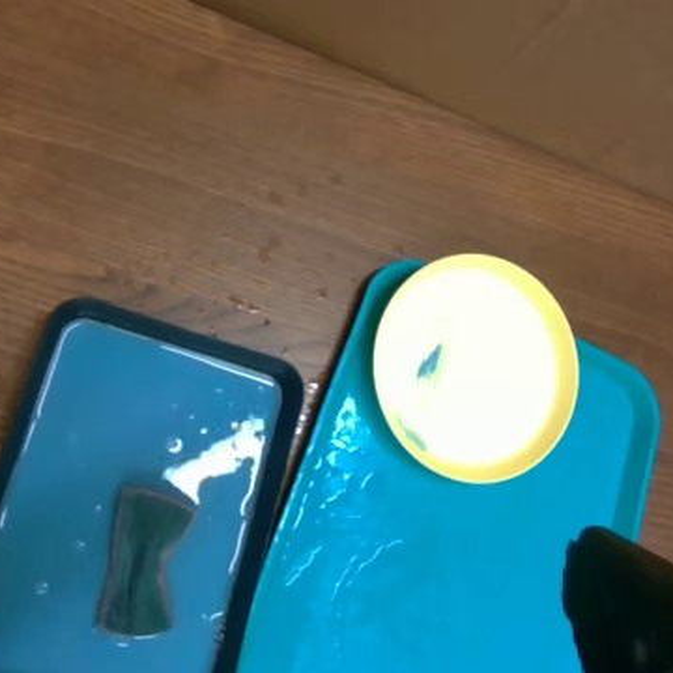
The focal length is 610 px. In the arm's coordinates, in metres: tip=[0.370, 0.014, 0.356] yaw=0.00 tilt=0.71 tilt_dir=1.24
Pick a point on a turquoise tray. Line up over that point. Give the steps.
Turquoise tray: pixel (410, 582)
Where the gripper would land: (131, 485)
Offset right in the picture ≈ 0.218 m
Offset up in the picture ≈ -0.073 m
Picture right, in the arm's axes = (cos(yaw), sin(yaw)) = (cos(0.00), sin(0.00)) = (1.000, 0.000)
Picture up, in the arm's axes = (-sin(yaw), cos(yaw)) = (0.000, 1.000)
Move = offset right · picture right + offset up · picture up = 0.218 · (1.000, 0.000) + (-0.073) · (0.000, 1.000) = (0.218, -0.073) m
Target = tip + move = (0.370, 0.014) + (0.218, -0.073) = (0.588, -0.059) m
Distance to move = √(0.218² + (-0.073)²) = 0.230 m
Lined up to begin with (within 0.02 m)? 0.230 ≥ 0.02, so no
